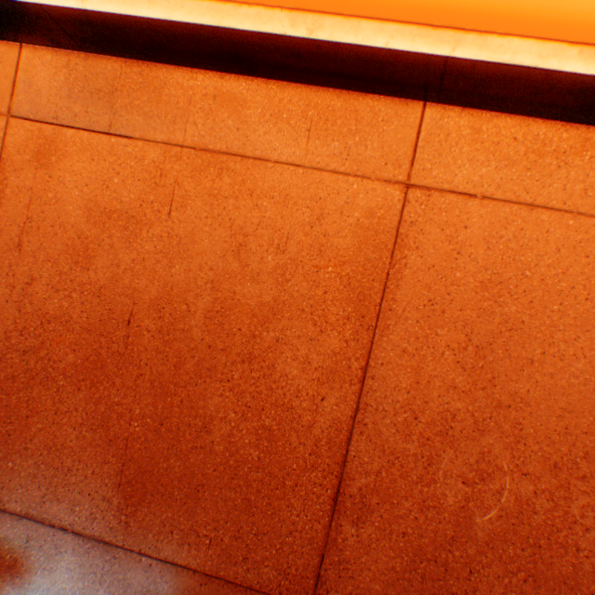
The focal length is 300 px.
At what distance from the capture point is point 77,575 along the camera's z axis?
3.67 ft

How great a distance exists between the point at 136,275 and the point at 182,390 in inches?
17.8

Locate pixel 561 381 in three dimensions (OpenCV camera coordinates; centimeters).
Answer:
(84, 27, 95)

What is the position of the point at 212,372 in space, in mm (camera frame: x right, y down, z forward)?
(-305, 269, 1067)

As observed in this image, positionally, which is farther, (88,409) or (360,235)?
(88,409)

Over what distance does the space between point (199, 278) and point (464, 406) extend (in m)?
1.00

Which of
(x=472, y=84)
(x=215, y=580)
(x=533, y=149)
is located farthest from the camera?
(x=215, y=580)

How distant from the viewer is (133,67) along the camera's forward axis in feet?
3.60

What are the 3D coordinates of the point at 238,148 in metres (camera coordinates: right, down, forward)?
(-0.21, -0.53, 1.06)

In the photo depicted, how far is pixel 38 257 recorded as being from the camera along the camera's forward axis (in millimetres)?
1138

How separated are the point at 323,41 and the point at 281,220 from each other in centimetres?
51

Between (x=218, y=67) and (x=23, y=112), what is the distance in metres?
0.79

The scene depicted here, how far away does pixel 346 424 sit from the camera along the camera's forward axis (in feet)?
3.34

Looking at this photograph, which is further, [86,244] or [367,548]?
[86,244]

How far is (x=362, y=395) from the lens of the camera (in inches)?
39.9

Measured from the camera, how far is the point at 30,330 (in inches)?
44.9

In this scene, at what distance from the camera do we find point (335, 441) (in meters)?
1.02

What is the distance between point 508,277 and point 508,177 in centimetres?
33

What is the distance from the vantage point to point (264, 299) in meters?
1.05

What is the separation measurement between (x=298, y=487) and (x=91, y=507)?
79 centimetres

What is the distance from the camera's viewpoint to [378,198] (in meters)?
1.01

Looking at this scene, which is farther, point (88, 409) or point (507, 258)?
point (88, 409)

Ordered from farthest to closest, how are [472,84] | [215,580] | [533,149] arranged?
[215,580]
[533,149]
[472,84]
